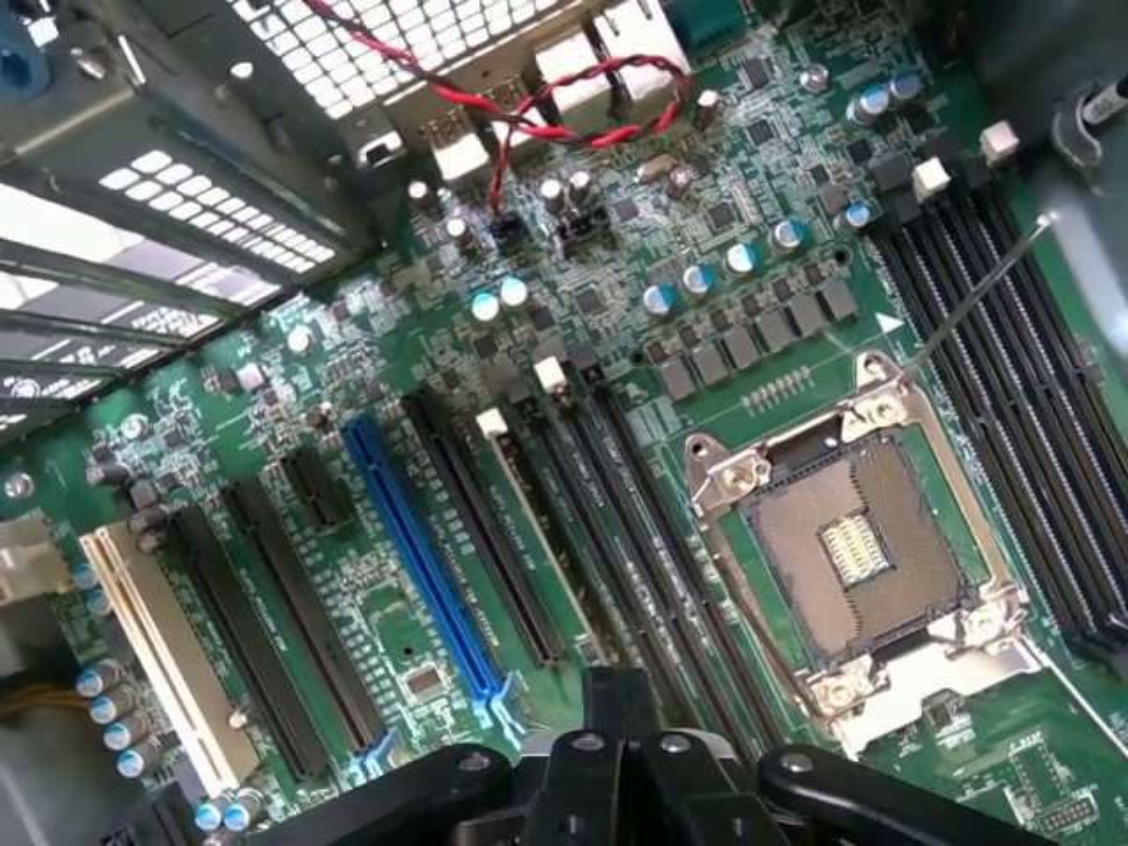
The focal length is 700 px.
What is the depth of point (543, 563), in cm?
21.0
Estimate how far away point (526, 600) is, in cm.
20.2
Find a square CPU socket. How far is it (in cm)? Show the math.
Pixel: (848, 533)
Opposite edges: (813, 462), (897, 638)
Size in pixels = √((897 - 813)² + (638 - 462)²) = 195 px
True size ≈ 5.9 cm
Distance = focal length · true size / size in pixels = 700 · 5.9 / 195 = 21.2 cm
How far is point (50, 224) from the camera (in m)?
0.122
